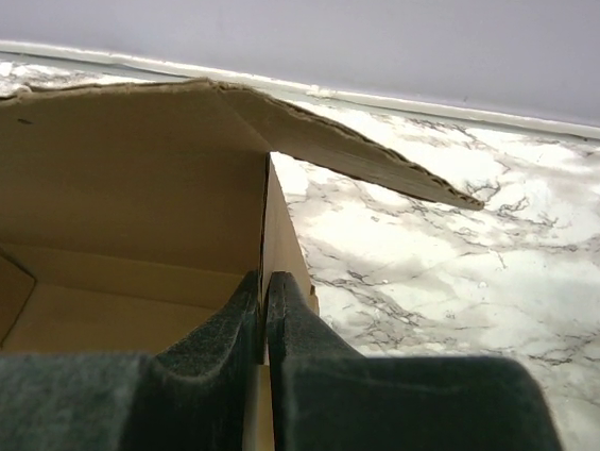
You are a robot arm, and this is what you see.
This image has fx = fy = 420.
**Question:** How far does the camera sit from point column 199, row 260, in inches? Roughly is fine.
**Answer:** 10 inches

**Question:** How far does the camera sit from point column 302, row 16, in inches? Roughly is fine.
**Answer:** 17 inches

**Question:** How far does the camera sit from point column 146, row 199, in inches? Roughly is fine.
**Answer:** 7 inches

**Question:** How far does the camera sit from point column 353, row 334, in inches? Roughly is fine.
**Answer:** 13 inches

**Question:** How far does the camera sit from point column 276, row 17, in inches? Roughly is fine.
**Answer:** 18 inches

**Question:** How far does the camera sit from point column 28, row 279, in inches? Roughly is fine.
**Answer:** 13 inches

